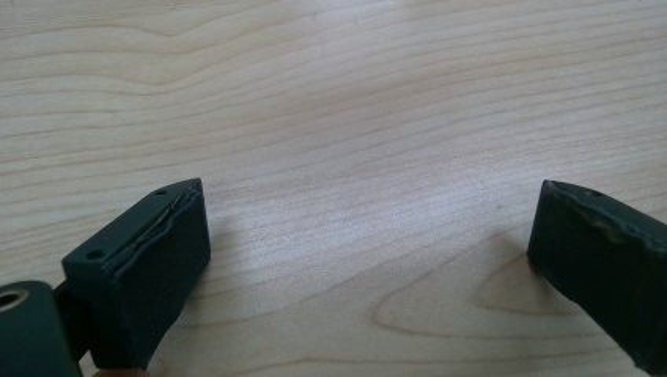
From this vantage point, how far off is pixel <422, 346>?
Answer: 75 mm.
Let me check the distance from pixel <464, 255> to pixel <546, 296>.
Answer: Close to 21 mm.
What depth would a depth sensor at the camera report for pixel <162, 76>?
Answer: About 103 mm.
